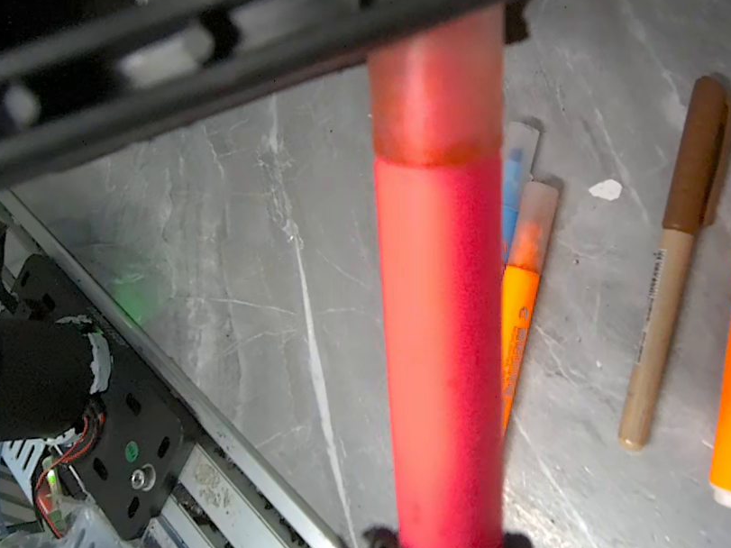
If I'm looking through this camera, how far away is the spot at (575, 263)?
I'd say 24.9 centimetres.

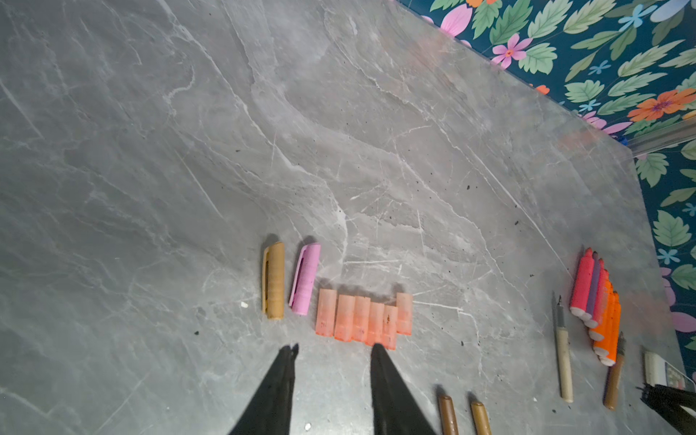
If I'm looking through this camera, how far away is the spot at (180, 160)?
I'd say 20.0 centimetres.

